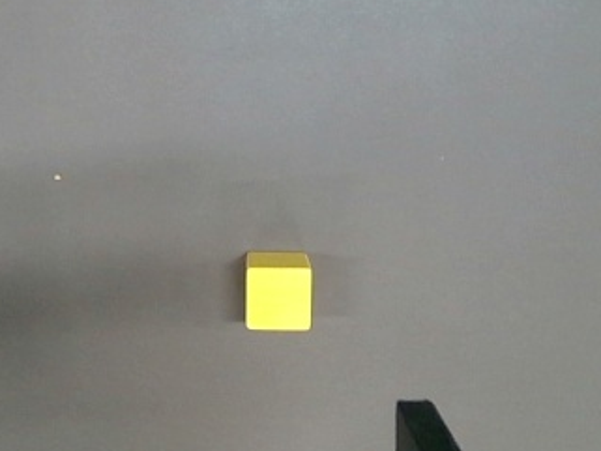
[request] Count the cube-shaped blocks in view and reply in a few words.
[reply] One block
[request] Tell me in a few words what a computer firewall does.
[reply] Filters network traffic
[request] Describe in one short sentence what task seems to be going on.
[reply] A gripper seems to be getting ready to pick up a yellow block.
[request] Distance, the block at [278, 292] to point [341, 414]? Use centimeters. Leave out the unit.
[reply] 14.4
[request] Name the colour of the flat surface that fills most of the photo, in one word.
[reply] Grey
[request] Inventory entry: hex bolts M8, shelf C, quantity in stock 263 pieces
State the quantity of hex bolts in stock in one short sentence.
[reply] There are 263 pieces of hex bolts in stock.
